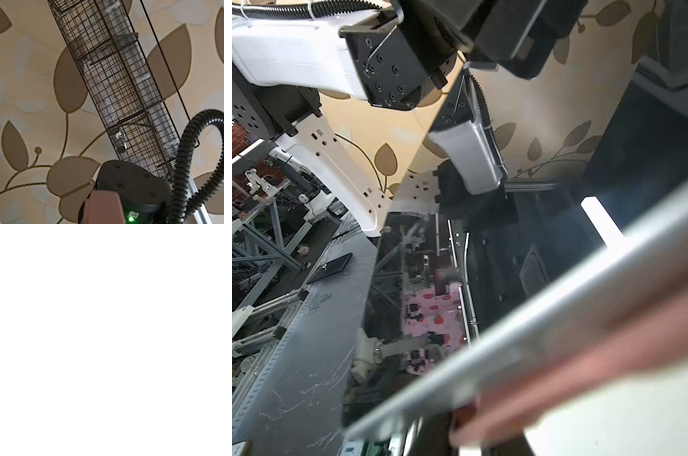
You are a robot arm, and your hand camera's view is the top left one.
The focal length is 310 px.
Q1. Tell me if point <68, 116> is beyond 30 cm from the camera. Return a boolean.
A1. true

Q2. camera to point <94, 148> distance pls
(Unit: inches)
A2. Point <94, 148> is at a depth of 28.0 in.

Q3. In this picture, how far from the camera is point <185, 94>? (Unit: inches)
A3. The z-distance from the camera to point <185, 94> is 26.9 in.

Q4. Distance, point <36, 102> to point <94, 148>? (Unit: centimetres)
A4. The distance of point <36, 102> from point <94, 148> is about 16.3 cm.

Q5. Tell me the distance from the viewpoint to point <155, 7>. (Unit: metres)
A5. Looking through the camera, point <155, 7> is about 0.686 m away.

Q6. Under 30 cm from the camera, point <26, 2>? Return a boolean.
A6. false

